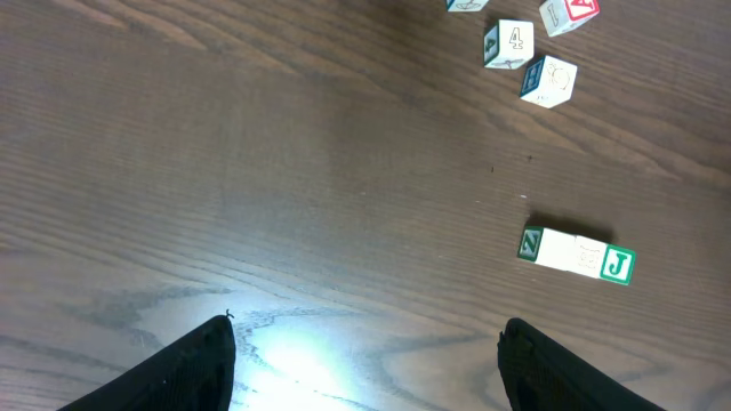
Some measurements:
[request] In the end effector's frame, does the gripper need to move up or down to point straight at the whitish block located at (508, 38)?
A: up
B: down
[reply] A
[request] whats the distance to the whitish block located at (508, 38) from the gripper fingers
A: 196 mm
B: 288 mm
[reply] B
